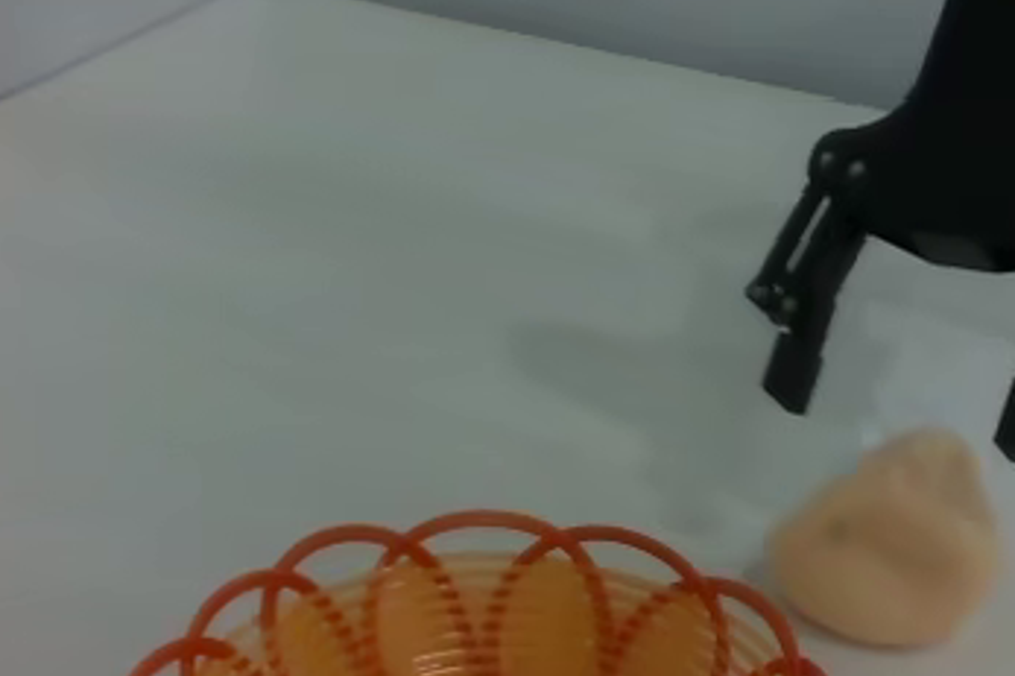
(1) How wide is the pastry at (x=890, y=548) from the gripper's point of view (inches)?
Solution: 2.3
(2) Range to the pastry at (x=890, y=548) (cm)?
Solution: 47.6
